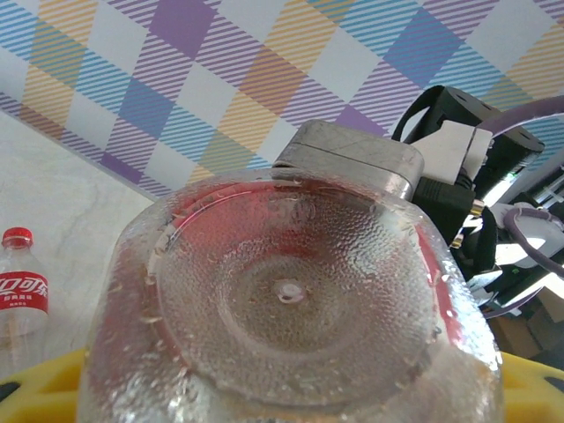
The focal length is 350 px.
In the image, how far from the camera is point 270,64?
0.583m

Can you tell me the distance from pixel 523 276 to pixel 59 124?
825 millimetres

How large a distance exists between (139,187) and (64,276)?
312mm

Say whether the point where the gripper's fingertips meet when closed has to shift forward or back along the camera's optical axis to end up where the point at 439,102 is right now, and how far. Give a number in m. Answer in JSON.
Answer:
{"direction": "forward", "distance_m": 0.084}

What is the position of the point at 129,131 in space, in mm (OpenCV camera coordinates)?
(-291, -160, 681)

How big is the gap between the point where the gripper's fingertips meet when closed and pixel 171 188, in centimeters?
69.1

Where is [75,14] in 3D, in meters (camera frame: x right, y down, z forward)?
(-0.341, -0.335, 0.578)

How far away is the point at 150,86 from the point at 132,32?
9.1 cm

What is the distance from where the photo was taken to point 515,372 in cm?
6.4

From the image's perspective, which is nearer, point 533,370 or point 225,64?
point 533,370

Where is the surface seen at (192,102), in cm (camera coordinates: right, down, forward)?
(-15.5, -20.3, 63.6)

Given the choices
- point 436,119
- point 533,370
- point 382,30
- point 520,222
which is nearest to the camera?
point 533,370

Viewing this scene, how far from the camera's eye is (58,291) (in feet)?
1.475

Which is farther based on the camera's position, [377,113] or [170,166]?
[170,166]

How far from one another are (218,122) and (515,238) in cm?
50.7

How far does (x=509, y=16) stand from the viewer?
1.654 ft

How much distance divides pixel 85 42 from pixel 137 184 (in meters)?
0.280

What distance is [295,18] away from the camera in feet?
1.772

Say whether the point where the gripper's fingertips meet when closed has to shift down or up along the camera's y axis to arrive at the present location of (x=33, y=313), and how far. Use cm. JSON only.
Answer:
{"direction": "down", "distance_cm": 7.4}

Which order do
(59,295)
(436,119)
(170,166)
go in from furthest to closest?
(170,166), (59,295), (436,119)

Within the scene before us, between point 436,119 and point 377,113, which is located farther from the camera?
point 377,113

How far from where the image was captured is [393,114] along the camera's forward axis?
23.64 inches

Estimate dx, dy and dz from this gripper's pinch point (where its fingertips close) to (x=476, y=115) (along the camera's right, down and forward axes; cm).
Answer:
(9.6, -8.2, 7.4)

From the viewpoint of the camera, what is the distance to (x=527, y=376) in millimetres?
63

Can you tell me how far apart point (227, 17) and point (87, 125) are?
0.356 metres

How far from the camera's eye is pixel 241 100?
622 millimetres

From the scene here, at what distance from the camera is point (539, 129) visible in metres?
0.568
